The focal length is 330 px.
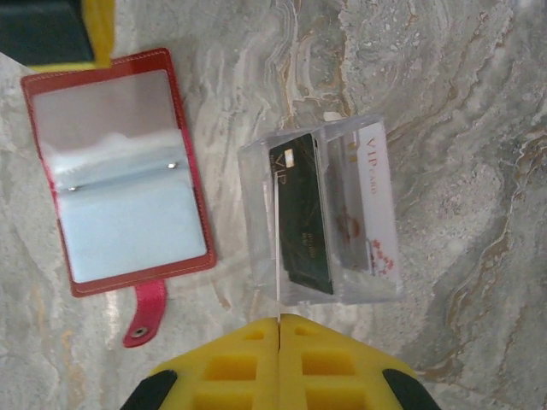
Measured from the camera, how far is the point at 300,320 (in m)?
0.086

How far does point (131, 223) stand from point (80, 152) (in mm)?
60

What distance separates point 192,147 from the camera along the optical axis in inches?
9.45

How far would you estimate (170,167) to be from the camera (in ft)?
0.762

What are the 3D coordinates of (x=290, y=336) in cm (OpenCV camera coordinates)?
(0.4, 3.0, 7.6)

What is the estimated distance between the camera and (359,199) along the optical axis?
19.9cm

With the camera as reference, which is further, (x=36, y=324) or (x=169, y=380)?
(x=36, y=324)

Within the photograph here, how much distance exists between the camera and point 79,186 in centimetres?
23.0

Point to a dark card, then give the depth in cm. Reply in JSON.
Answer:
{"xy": [301, 213], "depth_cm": 20.7}

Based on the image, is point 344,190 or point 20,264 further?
point 20,264

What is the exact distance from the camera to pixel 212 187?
241 millimetres

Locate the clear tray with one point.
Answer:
(256, 184)

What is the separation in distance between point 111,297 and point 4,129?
142 mm

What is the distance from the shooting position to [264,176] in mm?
241

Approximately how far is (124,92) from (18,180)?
0.099 m

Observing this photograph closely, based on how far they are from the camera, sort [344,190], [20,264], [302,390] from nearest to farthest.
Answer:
[302,390] < [344,190] < [20,264]

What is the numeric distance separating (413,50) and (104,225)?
25.5 cm

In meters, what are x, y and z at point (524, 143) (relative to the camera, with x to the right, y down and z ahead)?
(0.186, -0.046, 0.246)

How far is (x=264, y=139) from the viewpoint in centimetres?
23.4

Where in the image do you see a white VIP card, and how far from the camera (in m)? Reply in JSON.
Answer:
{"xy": [373, 201], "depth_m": 0.187}
